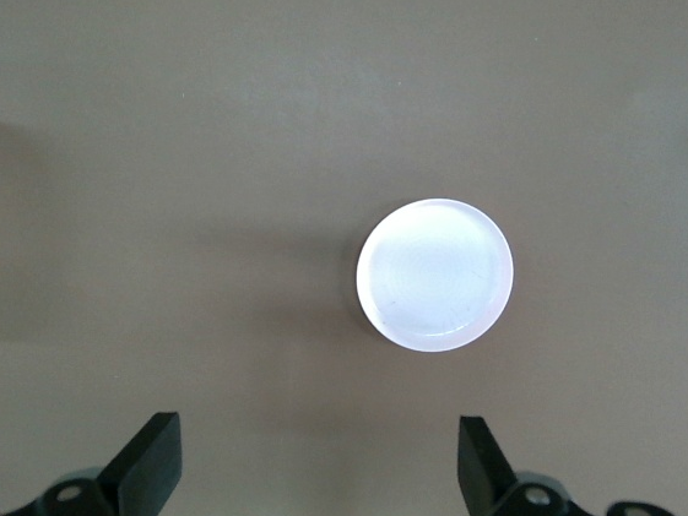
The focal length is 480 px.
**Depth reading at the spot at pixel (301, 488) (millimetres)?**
Roughly 628 millimetres from the viewpoint.

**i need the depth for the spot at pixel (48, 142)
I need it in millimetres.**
About 535 millimetres.

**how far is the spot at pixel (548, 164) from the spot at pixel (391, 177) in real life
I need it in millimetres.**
approx 185 millimetres

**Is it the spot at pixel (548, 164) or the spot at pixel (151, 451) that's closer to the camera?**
I'd say the spot at pixel (151, 451).

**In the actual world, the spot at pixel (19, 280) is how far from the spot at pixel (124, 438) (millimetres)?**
My estimate is 234 millimetres.

